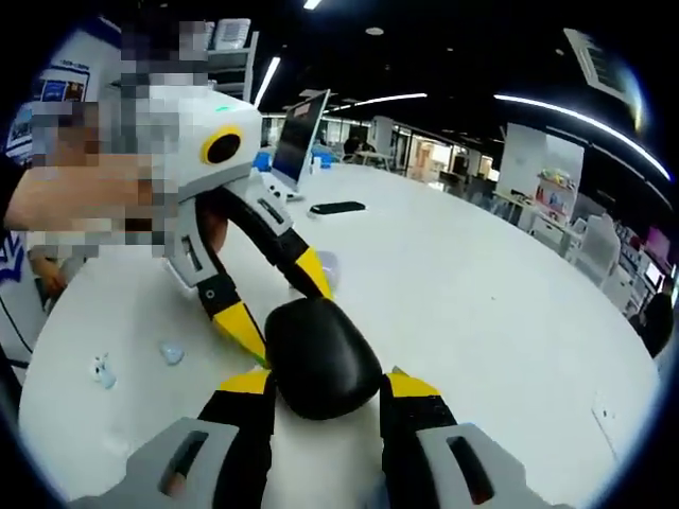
Ranking pixel (422,136) and pixel (246,323) by depth, the farther comes out as pixel (422,136).
From the viewpoint of this photo, pixel (270,299) is 199 millimeters away.
The camera sees pixel (389,251) at a depth of 303 millimeters.
Seen from the camera, of pixel (431,162) and pixel (490,414) the further one is pixel (431,162).
Judging by eye, pixel (324,334) is 119 millimeters from the camera.
